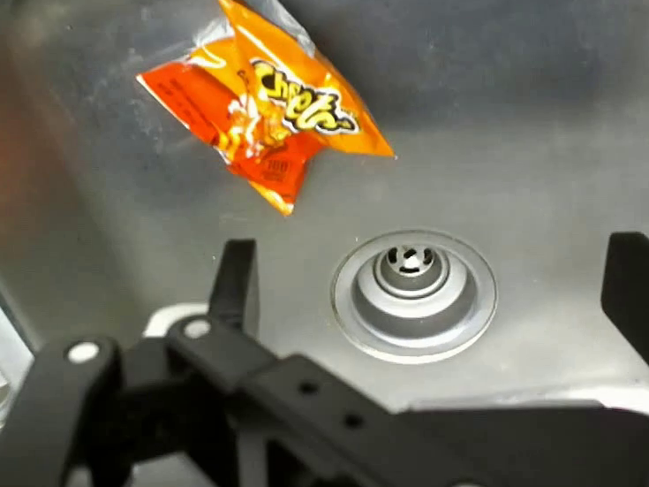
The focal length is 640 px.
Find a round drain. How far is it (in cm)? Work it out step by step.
Location: (415, 285)
Endpoints: (333, 296), (494, 296)
Size in pixels = 494 - 333 = 161 px
Real size ≈ 11.4 cm
Depth = focal length · real size / size in pixels = 640 · 11.4 / 161 = 45.3 cm
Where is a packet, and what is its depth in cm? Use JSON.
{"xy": [262, 99], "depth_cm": 35.0}
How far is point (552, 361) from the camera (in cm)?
47.1
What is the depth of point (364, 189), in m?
0.41
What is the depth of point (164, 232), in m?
0.43
